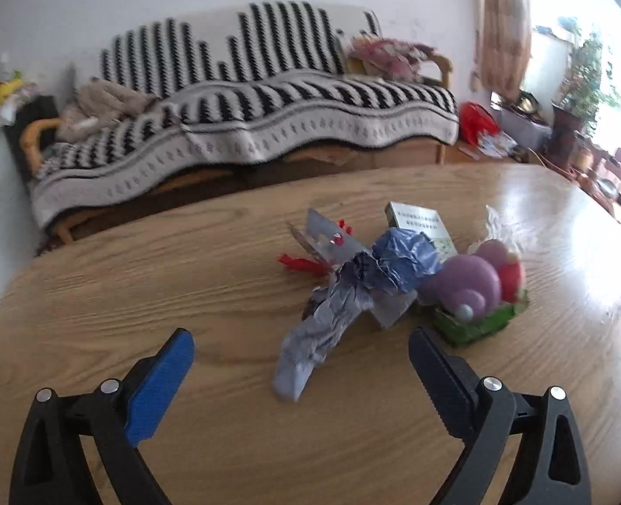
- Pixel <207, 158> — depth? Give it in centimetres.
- Roughly 68.5 cm.
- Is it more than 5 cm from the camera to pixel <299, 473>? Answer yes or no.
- Yes.
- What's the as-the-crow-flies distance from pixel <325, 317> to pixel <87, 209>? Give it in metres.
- Roughly 0.858 m.
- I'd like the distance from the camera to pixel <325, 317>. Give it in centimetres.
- Roughly 14.8 cm.
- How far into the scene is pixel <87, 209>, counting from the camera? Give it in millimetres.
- Roughly 616 mm.
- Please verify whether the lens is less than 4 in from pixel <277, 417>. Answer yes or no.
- No.
